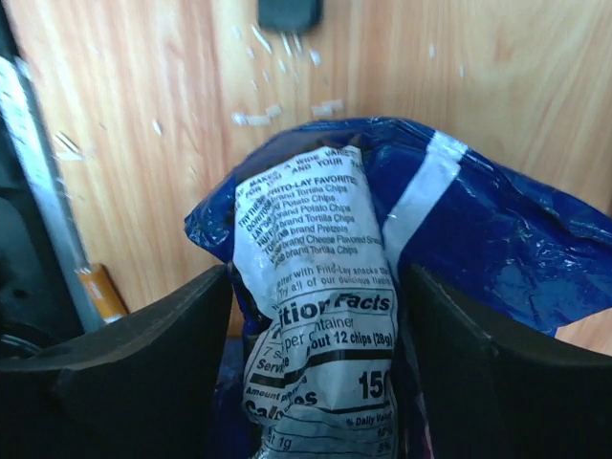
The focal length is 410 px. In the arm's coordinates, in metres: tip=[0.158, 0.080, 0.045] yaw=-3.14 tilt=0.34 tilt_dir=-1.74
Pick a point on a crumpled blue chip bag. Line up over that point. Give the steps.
Crumpled blue chip bag: pixel (317, 287)
Where the gripper would land: (301, 276)
Gap right in the picture ~ 0.004 m
Gap up in the picture ~ 0.022 m (as if seen from straight overhead; perspective puts the point's pixel below the landing spot)
Picture right, in the arm's axes = (cos(yaw), sin(yaw)) = (cos(-3.14), sin(-3.14)) = (-1.000, -0.002)
Picture up, in the arm's axes = (-sin(yaw), cos(yaw)) = (0.002, -1.000)
Move = gap right * picture right + gap up * picture up = 0.004 * (-1.000, -0.002) + 0.022 * (0.002, -1.000) = (-0.004, -0.022) m
Target = tip + move = (0.158, 0.080) + (-0.004, -0.022) = (0.154, 0.058) m
Length of the move = sqrt((-0.004)**2 + (-0.022)**2) = 0.022 m
Already lined up (within 0.02 m)? 0.022 >= 0.02, so no
